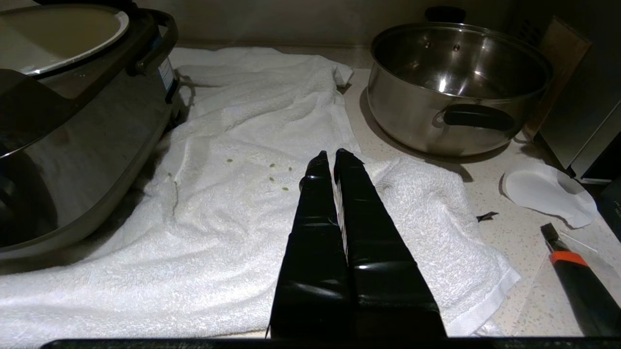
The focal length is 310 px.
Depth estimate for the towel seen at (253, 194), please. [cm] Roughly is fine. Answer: 39cm
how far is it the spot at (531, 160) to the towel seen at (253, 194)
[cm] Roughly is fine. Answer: 42cm
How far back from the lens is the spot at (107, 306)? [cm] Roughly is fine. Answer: 30cm
